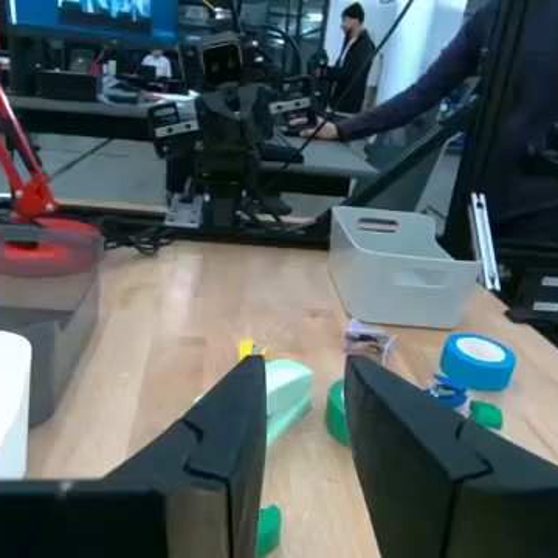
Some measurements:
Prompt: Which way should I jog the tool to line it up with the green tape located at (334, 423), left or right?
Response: right

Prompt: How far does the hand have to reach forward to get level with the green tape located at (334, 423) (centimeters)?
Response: ~20.9 cm

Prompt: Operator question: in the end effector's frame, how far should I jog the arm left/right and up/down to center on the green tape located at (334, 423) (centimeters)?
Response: right by 4.5 cm, down by 16.2 cm

